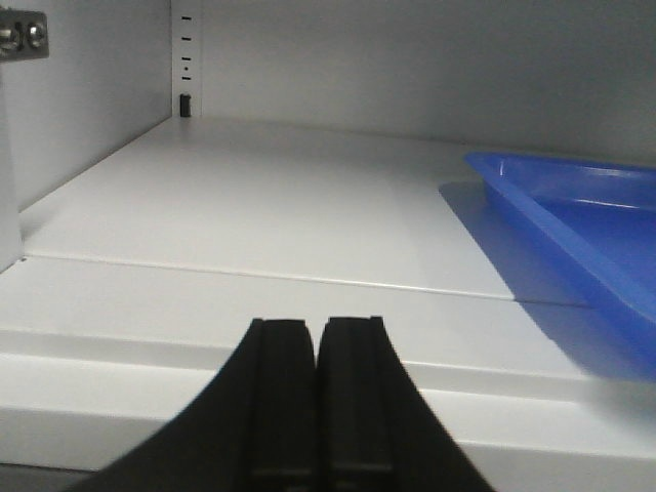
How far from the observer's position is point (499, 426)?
16.0cm

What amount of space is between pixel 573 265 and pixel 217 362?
160 millimetres

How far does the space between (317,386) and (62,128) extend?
272 millimetres

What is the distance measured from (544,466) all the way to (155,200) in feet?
0.783

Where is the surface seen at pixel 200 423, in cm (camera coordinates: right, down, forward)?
(-1.7, 3.0, 7.5)

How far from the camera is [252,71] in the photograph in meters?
0.542

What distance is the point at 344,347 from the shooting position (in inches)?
3.93

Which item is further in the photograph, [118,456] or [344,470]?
[118,456]

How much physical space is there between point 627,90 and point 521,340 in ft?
1.542

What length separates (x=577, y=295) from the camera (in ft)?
0.778

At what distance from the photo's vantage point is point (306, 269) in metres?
0.240

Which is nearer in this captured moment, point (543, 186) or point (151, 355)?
point (151, 355)

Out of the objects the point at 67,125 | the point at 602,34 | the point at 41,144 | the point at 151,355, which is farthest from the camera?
the point at 602,34

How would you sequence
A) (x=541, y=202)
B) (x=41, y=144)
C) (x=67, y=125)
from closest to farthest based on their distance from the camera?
1. (x=41, y=144)
2. (x=67, y=125)
3. (x=541, y=202)

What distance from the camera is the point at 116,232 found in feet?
0.839

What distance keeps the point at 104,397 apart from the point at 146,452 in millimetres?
100

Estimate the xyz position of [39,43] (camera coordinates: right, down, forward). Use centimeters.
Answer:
(-9.9, -6.4, 18.2)

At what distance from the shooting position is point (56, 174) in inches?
11.82

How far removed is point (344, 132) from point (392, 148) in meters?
0.070

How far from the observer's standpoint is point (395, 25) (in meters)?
0.527

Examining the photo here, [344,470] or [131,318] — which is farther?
[131,318]

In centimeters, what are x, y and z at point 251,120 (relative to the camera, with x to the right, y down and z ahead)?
(-7.2, -11.4, 56.0)

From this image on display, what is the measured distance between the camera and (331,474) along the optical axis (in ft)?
0.230
